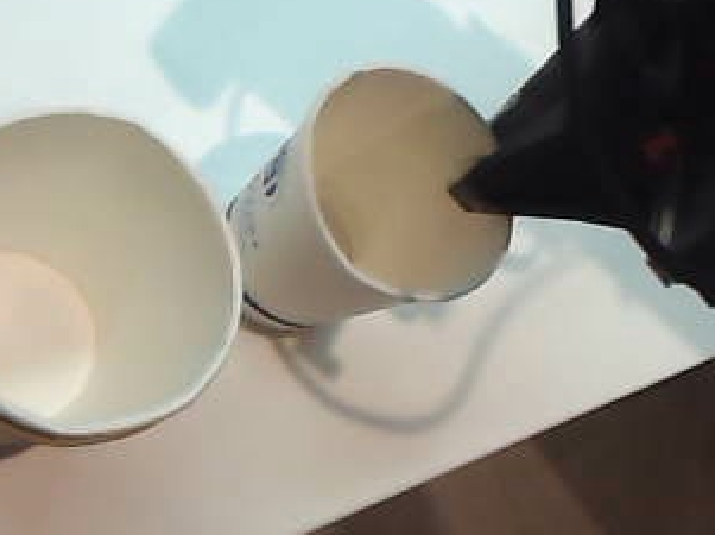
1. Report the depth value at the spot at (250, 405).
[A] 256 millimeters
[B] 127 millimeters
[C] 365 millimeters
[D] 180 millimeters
C
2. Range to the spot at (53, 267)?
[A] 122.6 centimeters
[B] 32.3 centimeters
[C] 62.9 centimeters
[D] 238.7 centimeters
B
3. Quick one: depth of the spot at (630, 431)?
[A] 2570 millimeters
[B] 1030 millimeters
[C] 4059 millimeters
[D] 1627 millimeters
D
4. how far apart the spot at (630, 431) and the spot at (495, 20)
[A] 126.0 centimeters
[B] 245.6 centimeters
A
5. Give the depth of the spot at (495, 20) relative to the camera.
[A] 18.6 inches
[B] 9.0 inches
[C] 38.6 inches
A
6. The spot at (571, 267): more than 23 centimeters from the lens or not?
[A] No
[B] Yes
B
